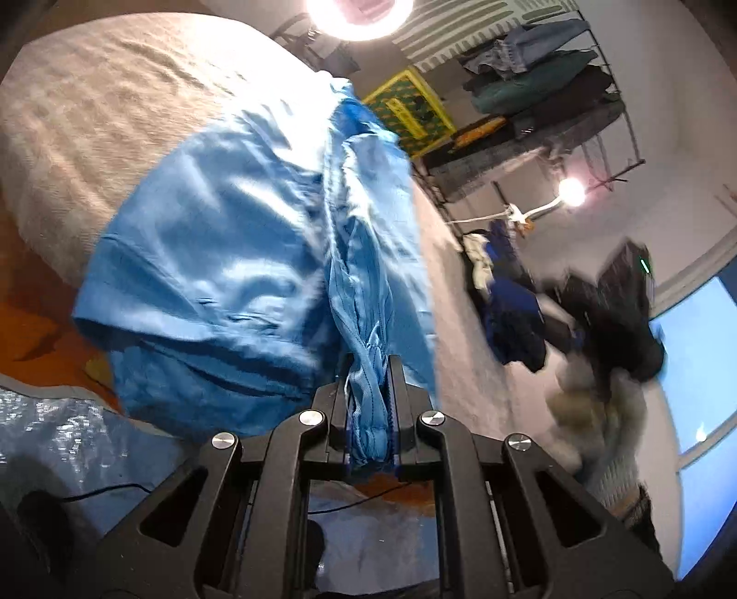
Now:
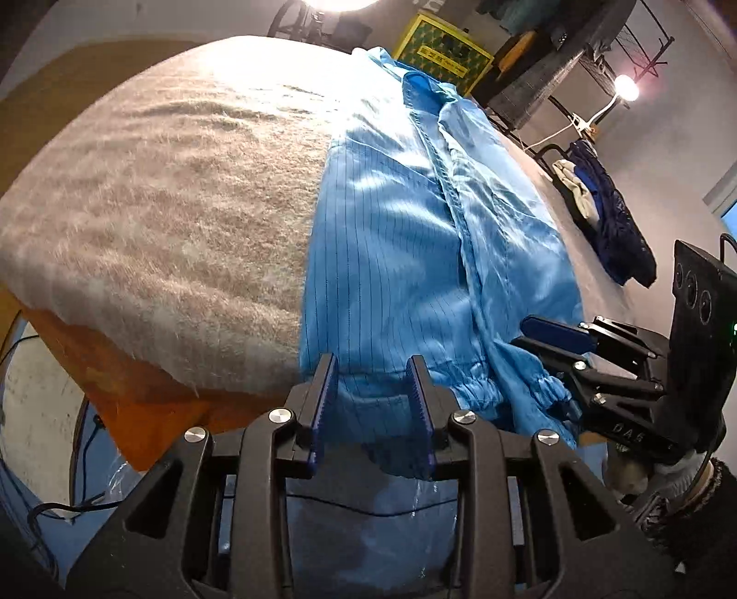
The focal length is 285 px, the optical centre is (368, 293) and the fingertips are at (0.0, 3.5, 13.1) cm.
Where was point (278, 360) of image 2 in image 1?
[79, 234]
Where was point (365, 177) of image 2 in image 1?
[233, 149]
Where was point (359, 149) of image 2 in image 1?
[244, 127]
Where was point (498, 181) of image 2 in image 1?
[374, 210]
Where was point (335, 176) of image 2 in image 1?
[204, 134]
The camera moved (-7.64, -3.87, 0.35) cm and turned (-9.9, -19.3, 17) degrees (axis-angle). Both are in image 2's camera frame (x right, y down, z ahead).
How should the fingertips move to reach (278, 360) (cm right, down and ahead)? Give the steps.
Match in image 1: (79, 234)
Lens distortion: too large to triangulate
Depth by eye ≈ 12.2 cm
Right of the camera ≈ -4.1 cm
Down from the camera ≈ 3.0 cm
Offset = (right, down, depth) - fingertips = (-4.1, 3.0, 12.2) - (0.0, 3.5, 13.1) = (-4.1, -0.5, -0.9) cm
Between the fingers? maybe
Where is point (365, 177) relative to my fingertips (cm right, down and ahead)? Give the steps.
Match in image 1: (233, 149)
Lens distortion: too large to triangulate
Depth by eye ≈ 18.1 cm
Right of the camera ≈ -0.2 cm
Down from the camera ≈ -7.9 cm
Offset = (right, down, depth) - fingertips = (-0.2, -7.9, 18.1) - (0.0, 3.5, 13.1) = (-0.2, -11.4, 5.0) cm
Between the fingers? no
